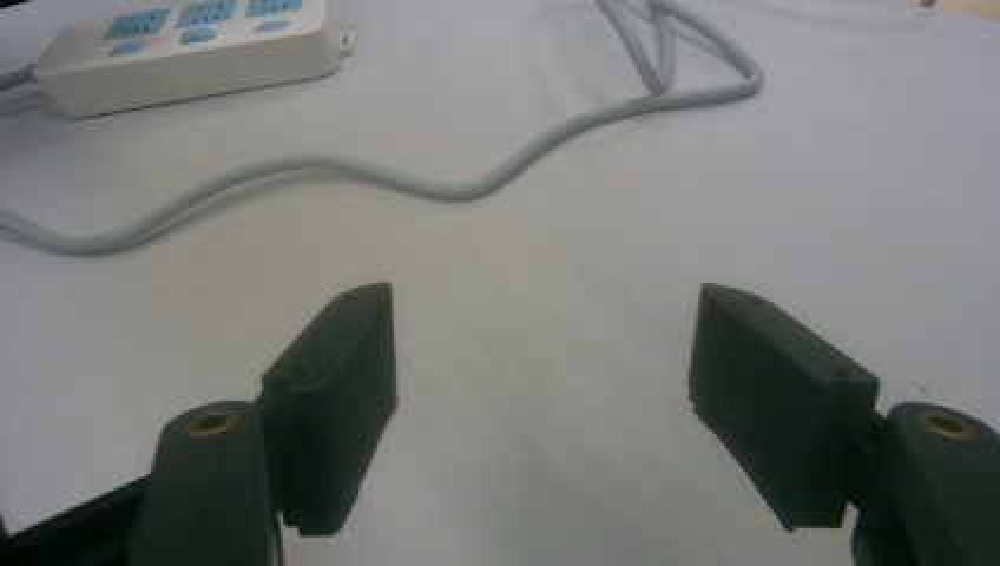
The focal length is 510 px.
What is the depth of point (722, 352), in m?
0.088
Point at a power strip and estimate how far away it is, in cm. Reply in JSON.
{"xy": [175, 53], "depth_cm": 27.7}
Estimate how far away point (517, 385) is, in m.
0.174
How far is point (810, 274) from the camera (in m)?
0.195
